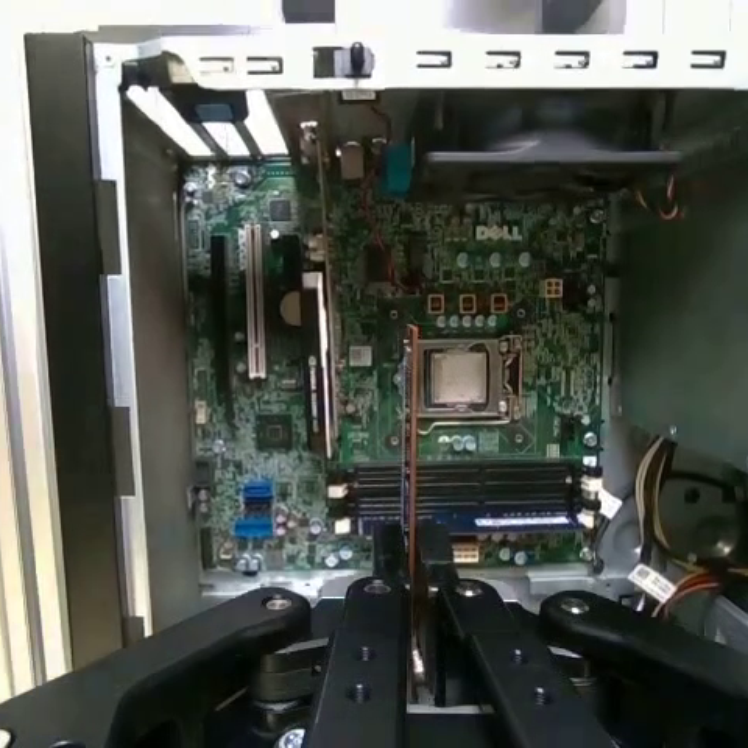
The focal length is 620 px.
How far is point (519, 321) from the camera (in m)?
0.365
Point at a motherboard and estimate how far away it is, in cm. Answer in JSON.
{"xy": [314, 281], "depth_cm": 29.4}
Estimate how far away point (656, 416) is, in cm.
32.4
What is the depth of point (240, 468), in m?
0.373
